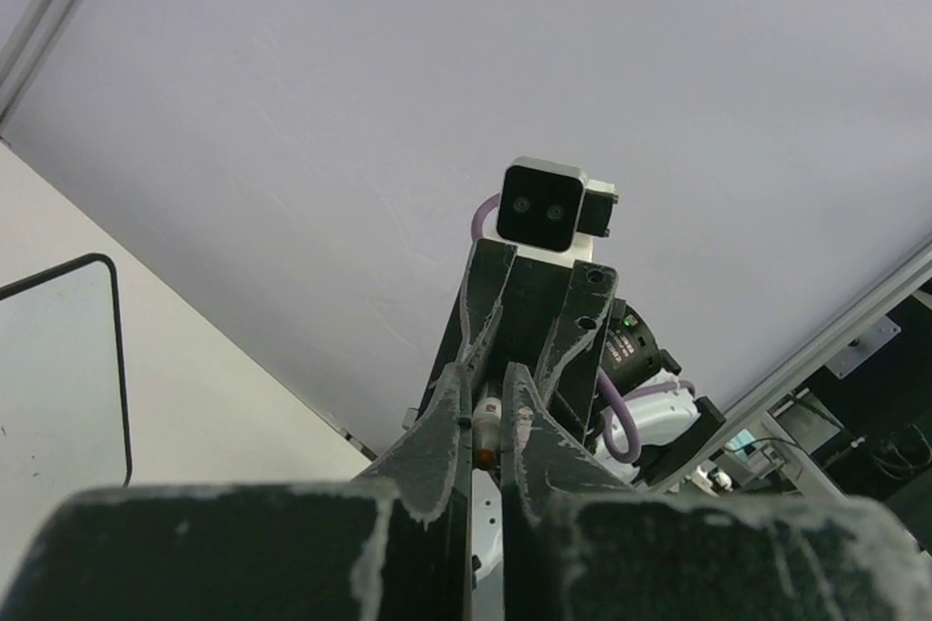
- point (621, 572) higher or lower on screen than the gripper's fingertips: lower
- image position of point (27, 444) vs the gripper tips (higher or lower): lower
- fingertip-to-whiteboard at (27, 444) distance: 14.3in
